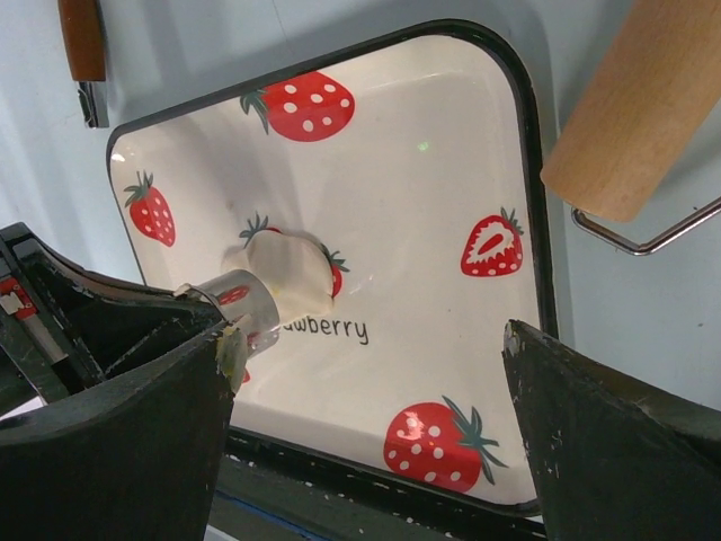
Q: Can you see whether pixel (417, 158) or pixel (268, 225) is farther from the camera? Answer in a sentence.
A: The farther one is pixel (268, 225).
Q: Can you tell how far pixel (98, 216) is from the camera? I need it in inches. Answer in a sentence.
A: That's 19 inches.
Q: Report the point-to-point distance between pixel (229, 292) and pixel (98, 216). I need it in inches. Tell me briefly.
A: Looks like 10 inches.
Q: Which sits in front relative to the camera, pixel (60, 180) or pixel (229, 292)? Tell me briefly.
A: Pixel (229, 292), I think.
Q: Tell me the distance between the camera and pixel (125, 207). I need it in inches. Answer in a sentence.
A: I'd say 16 inches.
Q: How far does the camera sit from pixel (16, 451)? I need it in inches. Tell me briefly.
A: Somewhere near 2 inches.
